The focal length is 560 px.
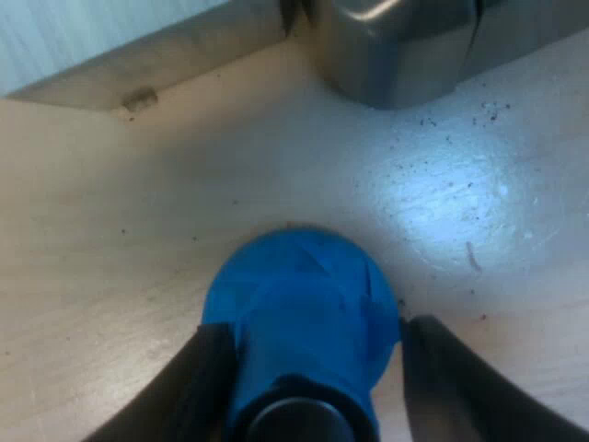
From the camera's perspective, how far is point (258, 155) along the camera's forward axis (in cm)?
14.5

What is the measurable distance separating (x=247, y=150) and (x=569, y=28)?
7.9cm

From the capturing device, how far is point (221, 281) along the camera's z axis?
0.135 metres

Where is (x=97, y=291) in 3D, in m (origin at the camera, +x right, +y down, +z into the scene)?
(-0.055, 0.015, 0.152)

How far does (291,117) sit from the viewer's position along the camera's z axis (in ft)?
0.471

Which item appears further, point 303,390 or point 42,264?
point 42,264

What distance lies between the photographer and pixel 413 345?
117 mm

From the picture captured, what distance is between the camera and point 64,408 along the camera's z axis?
0.158 metres

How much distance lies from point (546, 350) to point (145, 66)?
12.5cm

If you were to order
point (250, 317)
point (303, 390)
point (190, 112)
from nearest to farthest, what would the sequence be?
point (303, 390) < point (250, 317) < point (190, 112)

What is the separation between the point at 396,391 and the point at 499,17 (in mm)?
102

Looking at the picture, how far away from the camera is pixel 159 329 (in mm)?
154

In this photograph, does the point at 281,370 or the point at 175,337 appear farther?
the point at 175,337

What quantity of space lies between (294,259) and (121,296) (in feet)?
0.169

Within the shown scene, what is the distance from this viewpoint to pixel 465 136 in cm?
14.5

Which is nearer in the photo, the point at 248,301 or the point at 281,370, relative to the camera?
the point at 281,370

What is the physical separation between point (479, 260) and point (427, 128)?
38 mm

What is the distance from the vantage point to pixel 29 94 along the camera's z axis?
3.89 inches

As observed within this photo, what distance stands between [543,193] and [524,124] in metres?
0.019

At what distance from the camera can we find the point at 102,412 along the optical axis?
15.8 centimetres

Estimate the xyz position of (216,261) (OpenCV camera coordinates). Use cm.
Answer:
(-2.3, 0.7, 15.0)

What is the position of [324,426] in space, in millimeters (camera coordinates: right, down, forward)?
(3, 28, 82)

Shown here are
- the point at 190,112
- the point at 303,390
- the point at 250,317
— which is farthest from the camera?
the point at 190,112
